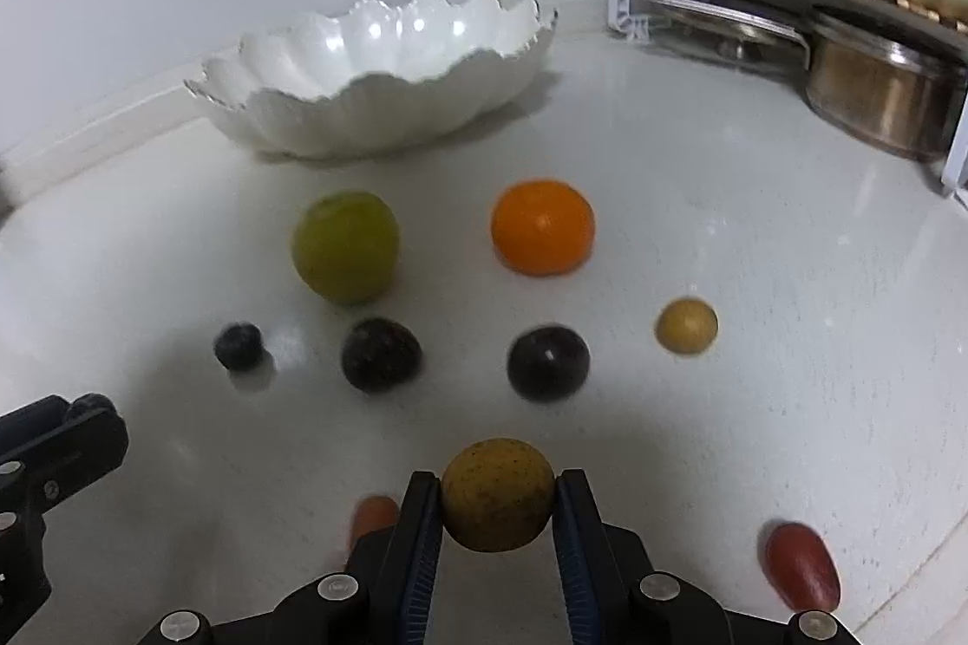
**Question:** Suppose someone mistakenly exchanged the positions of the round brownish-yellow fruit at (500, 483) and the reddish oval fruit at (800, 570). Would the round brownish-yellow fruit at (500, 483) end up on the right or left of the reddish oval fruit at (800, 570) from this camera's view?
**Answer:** right

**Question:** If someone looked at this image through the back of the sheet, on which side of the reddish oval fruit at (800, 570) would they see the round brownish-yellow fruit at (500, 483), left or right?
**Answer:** right

